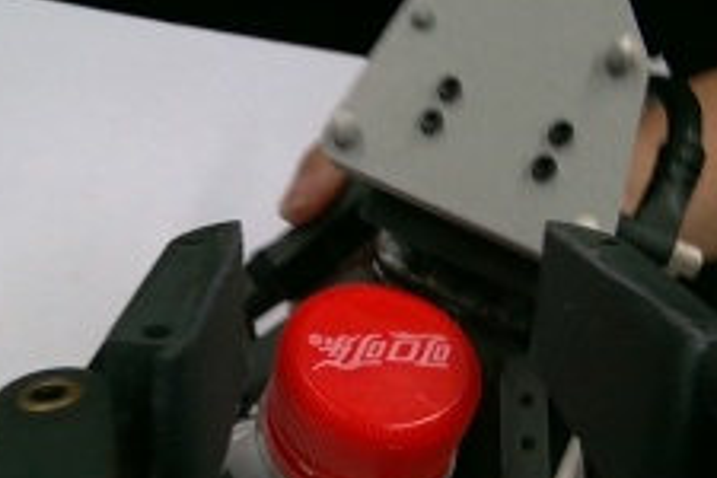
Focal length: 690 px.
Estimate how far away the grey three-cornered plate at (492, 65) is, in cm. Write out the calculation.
Physical size ≈ 5.8 cm
Edges: (406, 3), (641, 110)
Size in pixels = √((641 - 406)² + (110 - 3)²) = 258 px
Distance from the camera = focal length · physical size / size in pixels = 690 · 5.8 / 258 = 15.5 cm
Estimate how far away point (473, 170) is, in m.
0.156
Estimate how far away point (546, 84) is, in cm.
15.4
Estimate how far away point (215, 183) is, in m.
0.407
